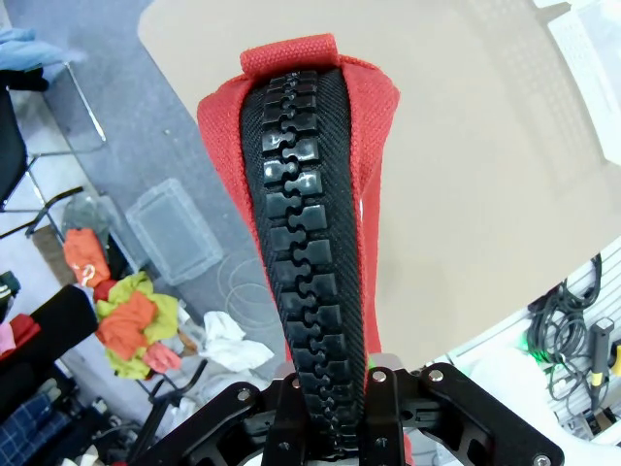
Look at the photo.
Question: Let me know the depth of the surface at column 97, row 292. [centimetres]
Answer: around 129.3 cm

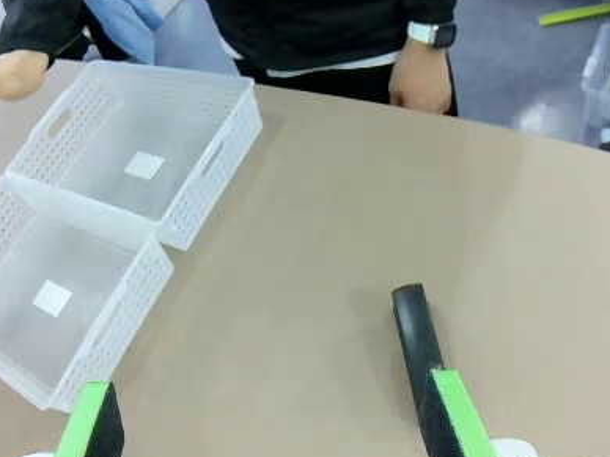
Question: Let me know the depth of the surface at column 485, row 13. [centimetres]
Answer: around 205.0 cm

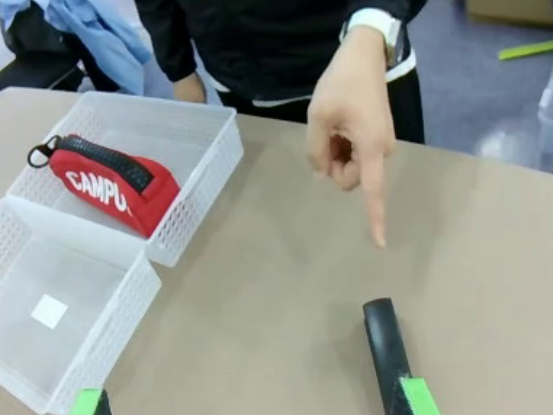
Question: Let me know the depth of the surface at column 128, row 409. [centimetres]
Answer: around 52.7 cm

